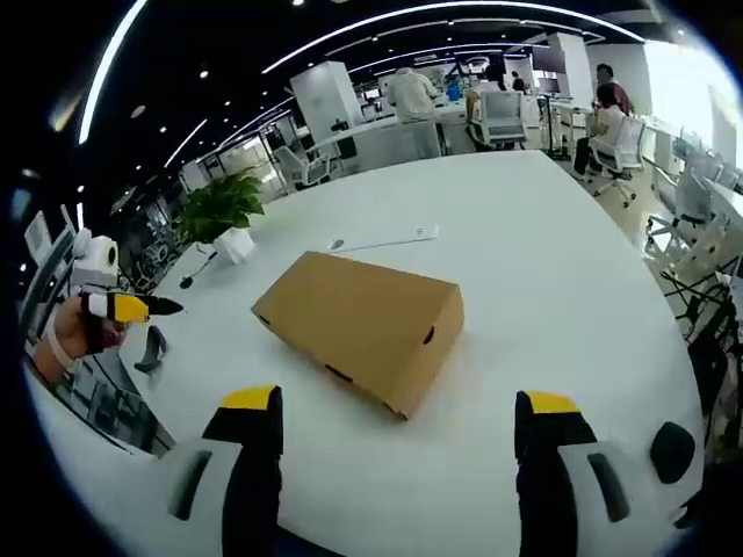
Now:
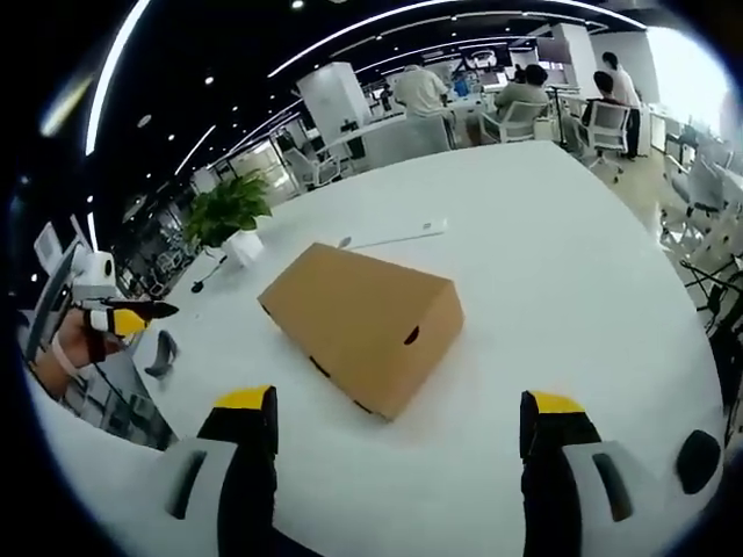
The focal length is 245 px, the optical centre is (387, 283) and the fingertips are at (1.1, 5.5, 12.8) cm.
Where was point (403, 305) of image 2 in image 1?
[414, 308]
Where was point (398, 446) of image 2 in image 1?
[410, 444]
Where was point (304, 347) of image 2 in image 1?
[312, 351]
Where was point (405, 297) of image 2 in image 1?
[415, 301]
